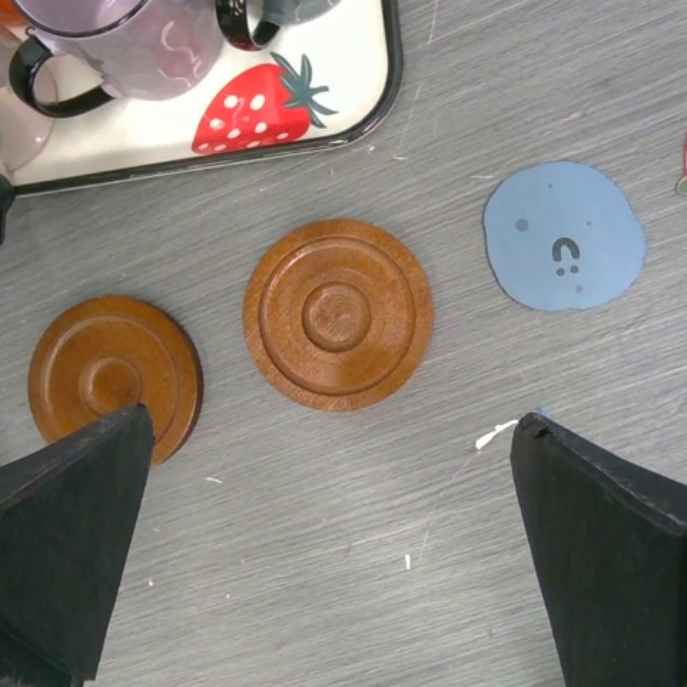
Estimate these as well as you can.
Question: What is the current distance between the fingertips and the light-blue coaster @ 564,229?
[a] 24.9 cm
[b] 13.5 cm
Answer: a

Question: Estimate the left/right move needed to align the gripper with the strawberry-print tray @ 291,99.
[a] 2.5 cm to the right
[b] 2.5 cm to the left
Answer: b

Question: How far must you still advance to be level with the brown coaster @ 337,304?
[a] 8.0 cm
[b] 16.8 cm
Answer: b

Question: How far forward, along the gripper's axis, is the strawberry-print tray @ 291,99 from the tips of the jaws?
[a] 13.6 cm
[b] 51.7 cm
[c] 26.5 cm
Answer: c

